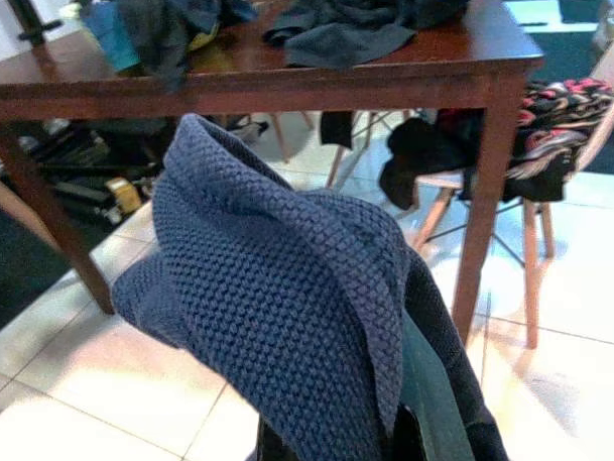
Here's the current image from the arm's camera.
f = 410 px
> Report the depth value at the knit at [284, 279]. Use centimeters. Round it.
6 centimeters.
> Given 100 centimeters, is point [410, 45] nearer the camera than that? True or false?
True.
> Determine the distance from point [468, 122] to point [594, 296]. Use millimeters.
562 millimeters.
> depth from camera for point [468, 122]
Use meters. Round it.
0.85 meters.
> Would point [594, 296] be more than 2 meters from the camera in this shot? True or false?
False.
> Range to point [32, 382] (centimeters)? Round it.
105 centimeters.
